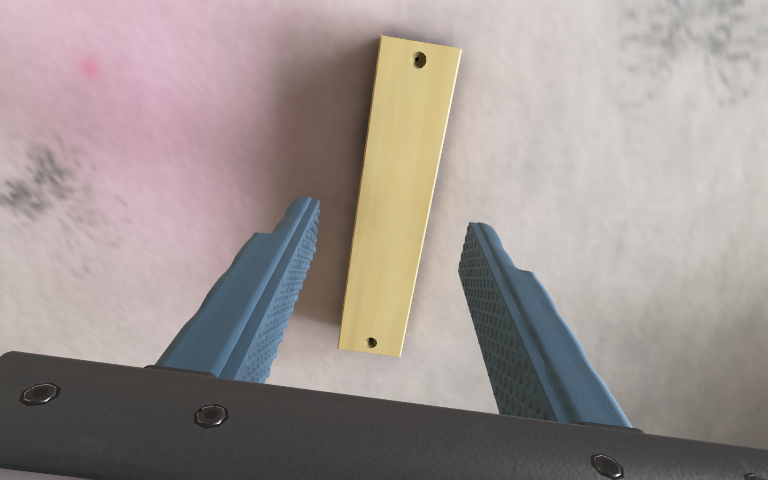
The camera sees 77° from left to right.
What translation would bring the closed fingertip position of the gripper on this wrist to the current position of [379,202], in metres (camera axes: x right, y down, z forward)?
(-0.005, -0.016, 0.016)

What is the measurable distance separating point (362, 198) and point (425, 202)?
29 mm

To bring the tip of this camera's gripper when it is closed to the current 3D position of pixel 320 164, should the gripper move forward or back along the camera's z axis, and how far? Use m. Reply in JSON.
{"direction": "forward", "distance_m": 0.031}

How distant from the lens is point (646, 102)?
0.739ft

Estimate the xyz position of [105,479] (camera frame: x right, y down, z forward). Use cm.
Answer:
(-3.5, 3.0, 6.0)

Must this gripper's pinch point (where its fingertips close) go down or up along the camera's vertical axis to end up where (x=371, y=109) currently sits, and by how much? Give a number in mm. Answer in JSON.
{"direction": "up", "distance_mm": 55}

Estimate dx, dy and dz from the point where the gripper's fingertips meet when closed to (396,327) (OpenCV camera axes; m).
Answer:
(0.004, 0.047, 0.041)

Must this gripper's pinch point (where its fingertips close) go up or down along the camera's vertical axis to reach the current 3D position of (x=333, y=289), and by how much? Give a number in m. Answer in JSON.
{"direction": "down", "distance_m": 0.029}

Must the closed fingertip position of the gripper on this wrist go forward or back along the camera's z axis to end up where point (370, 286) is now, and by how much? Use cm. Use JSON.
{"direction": "forward", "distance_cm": 3.2}

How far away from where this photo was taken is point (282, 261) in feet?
0.47

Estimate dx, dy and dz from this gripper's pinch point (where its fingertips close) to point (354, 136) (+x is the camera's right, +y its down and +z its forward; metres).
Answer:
(-0.017, -0.048, 0.025)

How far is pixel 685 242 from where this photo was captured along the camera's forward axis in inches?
9.92

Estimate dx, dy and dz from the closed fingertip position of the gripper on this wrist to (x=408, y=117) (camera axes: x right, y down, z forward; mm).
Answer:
(8, -51, 1)

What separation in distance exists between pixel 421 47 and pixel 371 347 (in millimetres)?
149

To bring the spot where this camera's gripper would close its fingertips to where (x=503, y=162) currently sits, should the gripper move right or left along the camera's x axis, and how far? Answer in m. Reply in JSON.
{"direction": "right", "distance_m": 0.056}

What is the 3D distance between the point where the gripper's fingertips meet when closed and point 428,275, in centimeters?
6.1

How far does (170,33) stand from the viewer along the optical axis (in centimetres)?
21.7

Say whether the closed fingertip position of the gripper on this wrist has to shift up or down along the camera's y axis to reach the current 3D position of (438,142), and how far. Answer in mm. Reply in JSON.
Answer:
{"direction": "up", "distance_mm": 41}

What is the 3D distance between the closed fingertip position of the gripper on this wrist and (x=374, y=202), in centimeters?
2.3

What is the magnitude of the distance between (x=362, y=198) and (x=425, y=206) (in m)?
0.03
